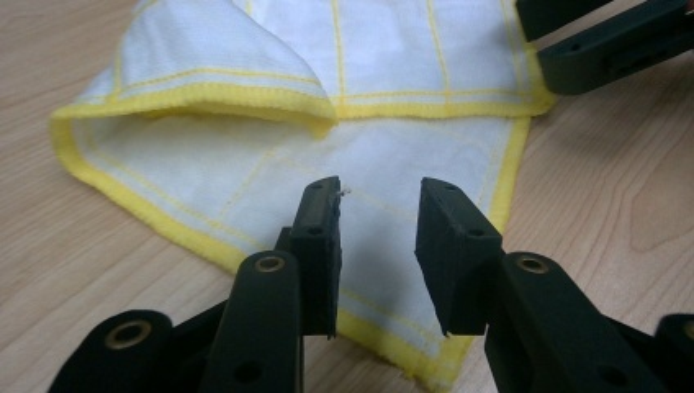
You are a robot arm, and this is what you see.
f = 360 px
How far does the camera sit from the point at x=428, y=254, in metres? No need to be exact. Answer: 0.09 m
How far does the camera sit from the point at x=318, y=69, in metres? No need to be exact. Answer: 0.17 m
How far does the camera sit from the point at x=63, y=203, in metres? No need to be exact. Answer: 0.13 m
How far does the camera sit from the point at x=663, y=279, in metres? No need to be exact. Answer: 0.13 m
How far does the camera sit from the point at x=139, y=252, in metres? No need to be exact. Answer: 0.12 m
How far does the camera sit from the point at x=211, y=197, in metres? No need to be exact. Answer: 0.14 m
